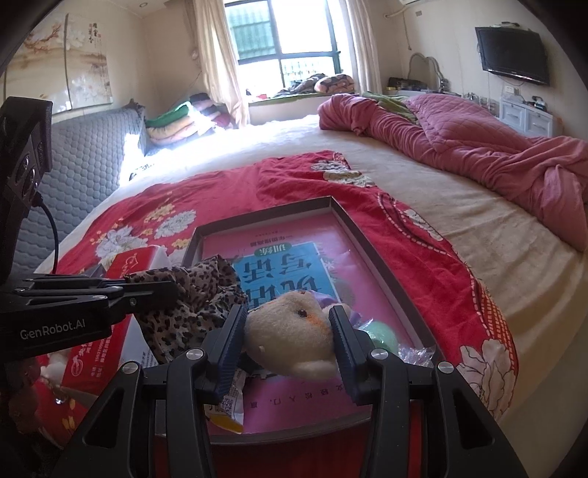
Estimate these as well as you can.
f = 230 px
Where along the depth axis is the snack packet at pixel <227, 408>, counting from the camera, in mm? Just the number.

131

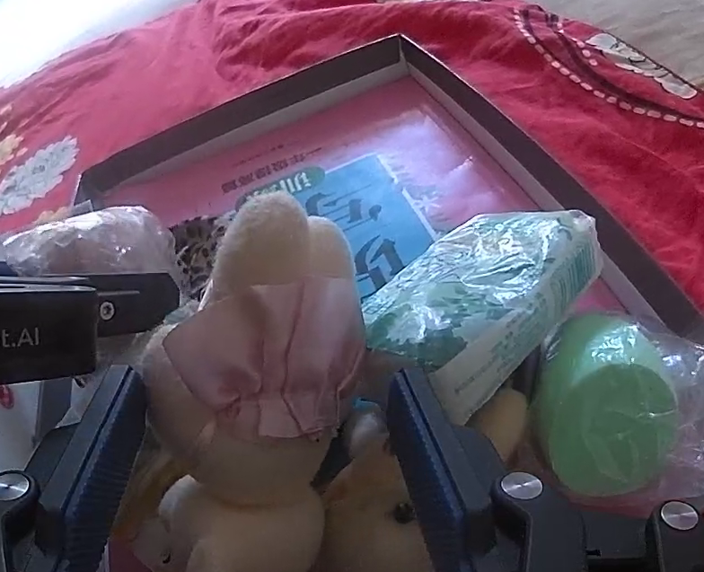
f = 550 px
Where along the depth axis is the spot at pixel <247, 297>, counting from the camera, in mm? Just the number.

117

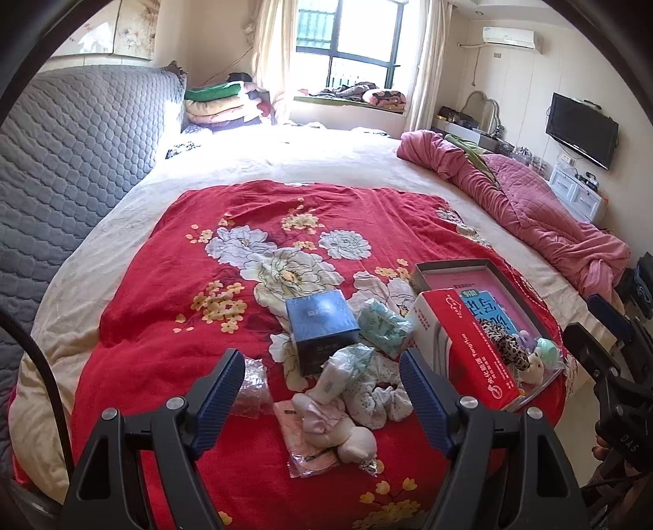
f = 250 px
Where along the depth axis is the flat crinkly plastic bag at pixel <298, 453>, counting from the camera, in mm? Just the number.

208

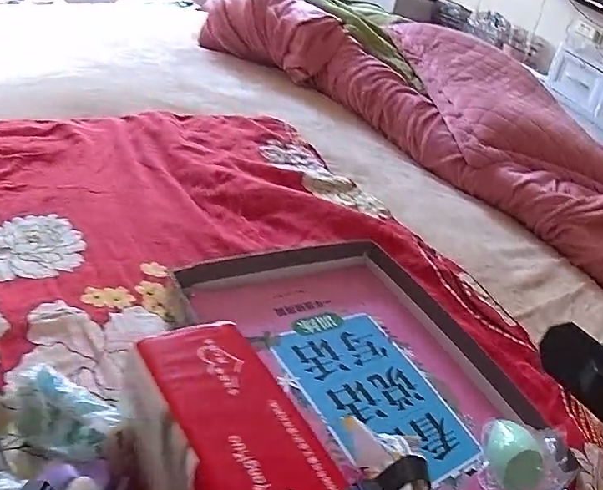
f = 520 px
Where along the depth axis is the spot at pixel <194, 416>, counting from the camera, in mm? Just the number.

227

